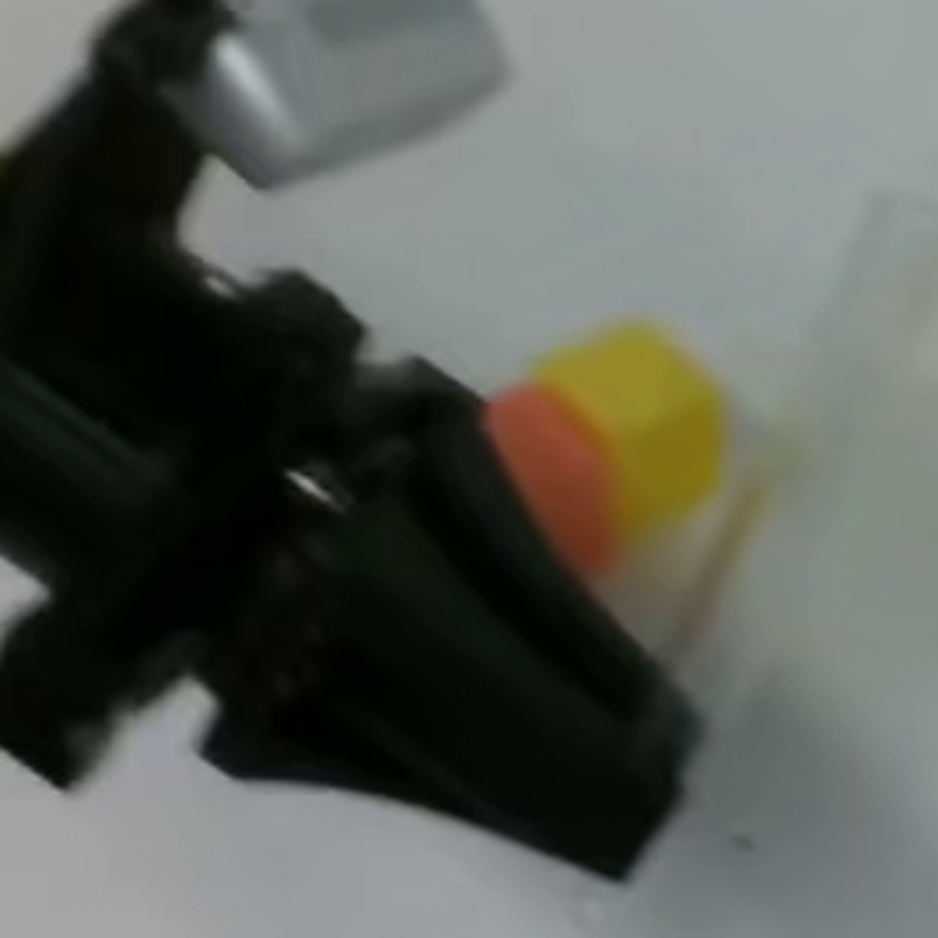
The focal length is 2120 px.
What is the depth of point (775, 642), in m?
0.50
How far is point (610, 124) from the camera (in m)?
0.69
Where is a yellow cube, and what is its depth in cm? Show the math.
Position in the image: (631, 383)
Endpoints: (602, 338), (695, 507)
Apparent size = √((695 − 602)² + (507 − 338)²) = 193 px
Real size ≈ 4.8 cm
Depth = focal length × real size ÷ apparent size = 2120 × 4.8 ÷ 193 = 52.7 cm
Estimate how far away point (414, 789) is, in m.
0.33
